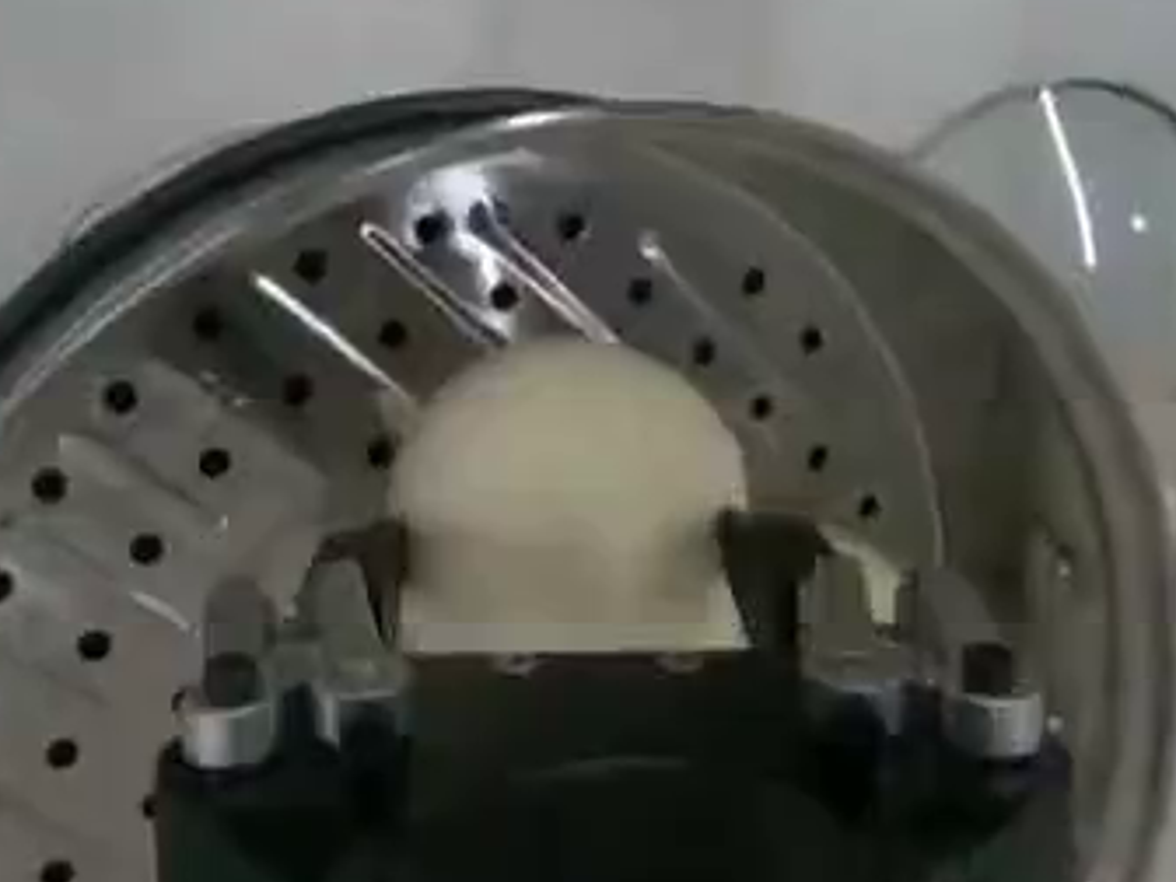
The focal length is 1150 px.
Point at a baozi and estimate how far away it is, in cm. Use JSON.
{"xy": [565, 491], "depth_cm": 20.0}
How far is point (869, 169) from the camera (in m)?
0.208
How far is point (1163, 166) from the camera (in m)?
0.542
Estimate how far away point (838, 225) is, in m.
0.283
